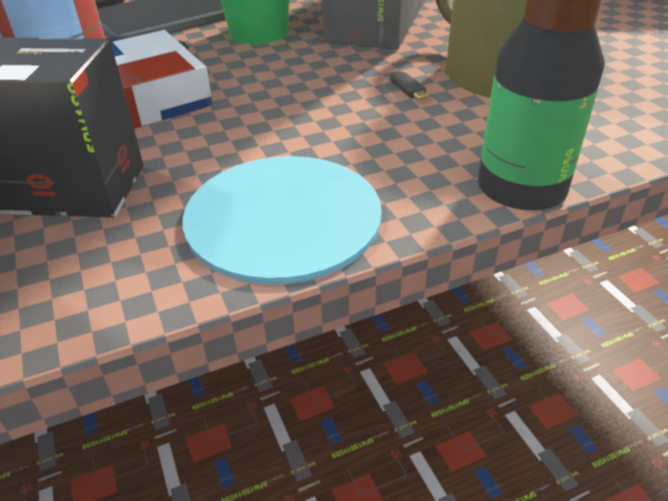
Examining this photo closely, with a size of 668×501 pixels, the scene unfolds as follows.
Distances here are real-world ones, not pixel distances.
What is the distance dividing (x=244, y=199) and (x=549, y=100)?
15.1 centimetres

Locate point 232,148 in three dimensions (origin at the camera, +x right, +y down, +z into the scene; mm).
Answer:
(-59, -59, 353)

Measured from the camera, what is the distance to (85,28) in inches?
15.76

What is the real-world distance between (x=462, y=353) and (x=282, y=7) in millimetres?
712

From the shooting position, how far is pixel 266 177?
32.3 cm

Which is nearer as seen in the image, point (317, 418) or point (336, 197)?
point (336, 197)

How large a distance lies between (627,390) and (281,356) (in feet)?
1.82

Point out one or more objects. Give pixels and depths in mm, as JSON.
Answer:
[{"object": "coaster", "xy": [282, 220], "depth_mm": 295}]

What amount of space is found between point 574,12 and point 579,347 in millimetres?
879

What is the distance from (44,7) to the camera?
0.38 metres

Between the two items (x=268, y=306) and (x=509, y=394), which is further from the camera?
(x=509, y=394)

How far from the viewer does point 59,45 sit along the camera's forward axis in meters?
0.29

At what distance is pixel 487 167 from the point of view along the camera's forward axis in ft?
1.00

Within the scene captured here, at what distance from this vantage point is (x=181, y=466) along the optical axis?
87.5 centimetres

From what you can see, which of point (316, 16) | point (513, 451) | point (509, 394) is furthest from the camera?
point (509, 394)

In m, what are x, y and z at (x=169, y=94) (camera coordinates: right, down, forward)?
(-0.100, -0.095, 0.372)

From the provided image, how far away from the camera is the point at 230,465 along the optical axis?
875 millimetres

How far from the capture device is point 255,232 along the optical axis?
288mm
